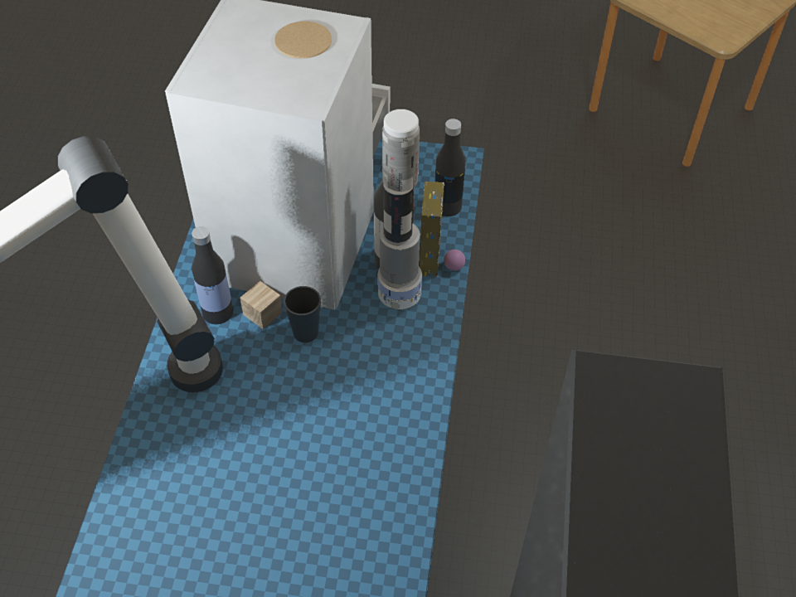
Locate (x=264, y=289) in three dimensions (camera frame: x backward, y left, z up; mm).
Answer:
(-1923, 256, 17)

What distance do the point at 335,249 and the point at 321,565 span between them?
56.2 centimetres

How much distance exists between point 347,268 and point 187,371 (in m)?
0.374

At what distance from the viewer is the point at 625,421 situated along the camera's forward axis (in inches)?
40.60

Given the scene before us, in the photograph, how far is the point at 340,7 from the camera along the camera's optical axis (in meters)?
3.786

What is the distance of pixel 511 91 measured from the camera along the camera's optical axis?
11.477 ft

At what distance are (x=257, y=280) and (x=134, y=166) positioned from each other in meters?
1.479

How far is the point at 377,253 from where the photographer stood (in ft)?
6.525

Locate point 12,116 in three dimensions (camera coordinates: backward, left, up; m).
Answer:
(-3.397, 1.303, 0.614)

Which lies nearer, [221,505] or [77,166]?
[77,166]

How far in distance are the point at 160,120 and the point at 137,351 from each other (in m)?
0.951

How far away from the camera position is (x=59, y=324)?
2.859 m

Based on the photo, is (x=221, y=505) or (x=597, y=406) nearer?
(x=597, y=406)

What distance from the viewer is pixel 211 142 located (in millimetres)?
1682

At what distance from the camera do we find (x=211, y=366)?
1834mm

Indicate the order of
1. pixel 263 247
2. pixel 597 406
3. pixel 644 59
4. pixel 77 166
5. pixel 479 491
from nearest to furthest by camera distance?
pixel 597 406, pixel 77 166, pixel 263 247, pixel 479 491, pixel 644 59

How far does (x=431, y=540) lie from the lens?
1667 mm
